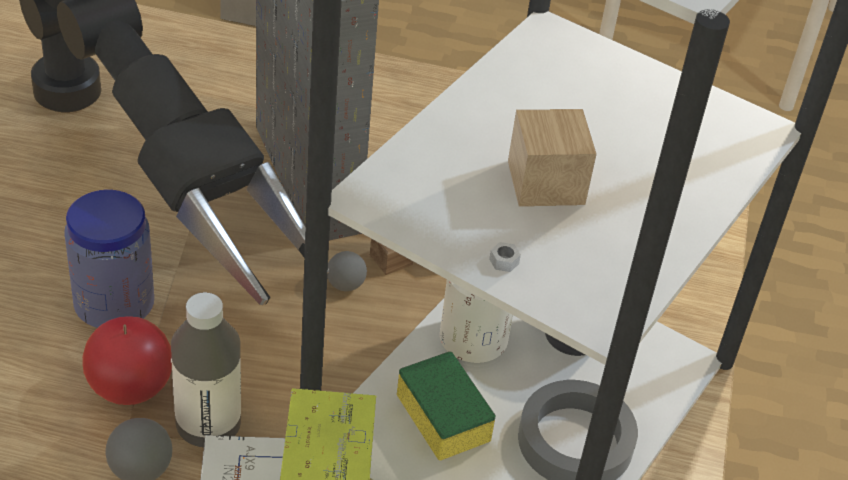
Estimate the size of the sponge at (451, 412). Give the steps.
Actual size ≈ 9.2 cm
Opposite edges: (419, 362), (473, 447)
Size in the image = √((473 − 419)² + (447 − 362)²) = 101 px
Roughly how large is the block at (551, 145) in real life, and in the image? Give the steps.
Actual size ≈ 7.3 cm
Opposite edges: (551, 109), (553, 205)
Size in the image = √((553 − 551)² + (205 − 109)²) = 96 px
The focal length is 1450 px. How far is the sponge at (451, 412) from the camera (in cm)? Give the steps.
Distance from the camera = focal length × actual size / size in the image = 1450 × 9.2 / 101 = 132.1 cm
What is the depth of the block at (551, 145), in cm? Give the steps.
Distance from the camera = focal length × actual size / size in the image = 1450 × 7.3 / 96 = 110.3 cm
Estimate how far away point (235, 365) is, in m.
1.242
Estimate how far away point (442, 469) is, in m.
1.290
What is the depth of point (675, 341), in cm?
142.3
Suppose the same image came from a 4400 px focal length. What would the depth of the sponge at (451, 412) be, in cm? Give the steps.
Distance from the camera = focal length × actual size / size in the image = 4400 × 9.2 / 101 = 400.8 cm
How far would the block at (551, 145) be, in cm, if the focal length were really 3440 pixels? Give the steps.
Distance from the camera = focal length × actual size / size in the image = 3440 × 7.3 / 96 = 261.6 cm
